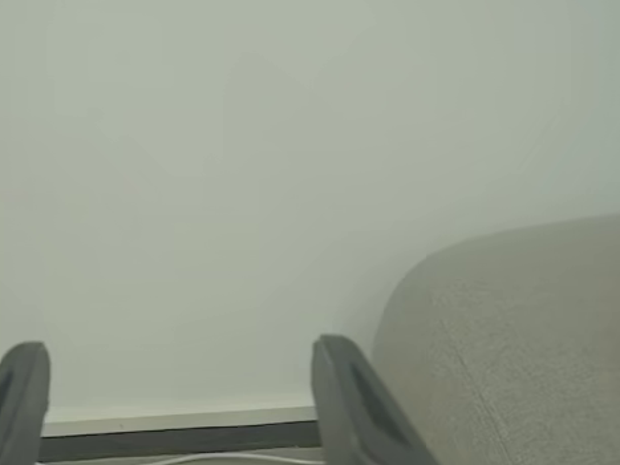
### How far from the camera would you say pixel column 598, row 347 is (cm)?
Maybe 39.9 centimeters.

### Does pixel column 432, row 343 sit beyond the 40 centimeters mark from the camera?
yes

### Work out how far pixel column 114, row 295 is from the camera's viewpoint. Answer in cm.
Close to 74.1 centimeters.

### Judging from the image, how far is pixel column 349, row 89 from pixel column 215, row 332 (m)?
About 0.315 meters, straight-line.

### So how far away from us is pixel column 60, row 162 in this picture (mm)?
666 millimeters from the camera.

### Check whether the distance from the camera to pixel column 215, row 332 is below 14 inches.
no

